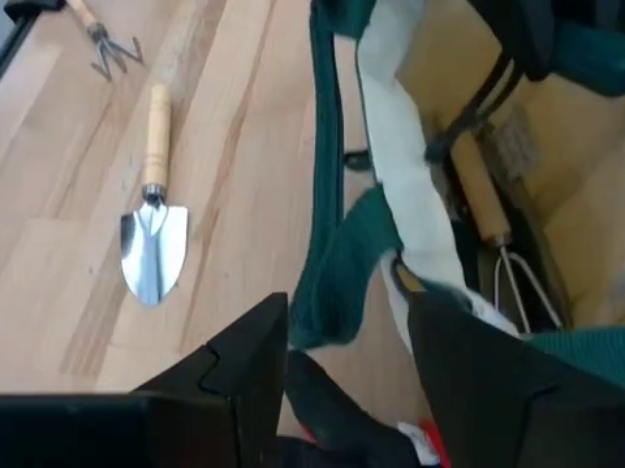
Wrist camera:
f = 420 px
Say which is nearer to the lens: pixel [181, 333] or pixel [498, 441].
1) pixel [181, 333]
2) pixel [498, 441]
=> 2) pixel [498, 441]
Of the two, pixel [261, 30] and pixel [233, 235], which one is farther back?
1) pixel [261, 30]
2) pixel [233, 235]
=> 1) pixel [261, 30]
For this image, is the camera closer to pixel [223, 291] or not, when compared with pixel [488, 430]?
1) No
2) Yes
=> 1) No
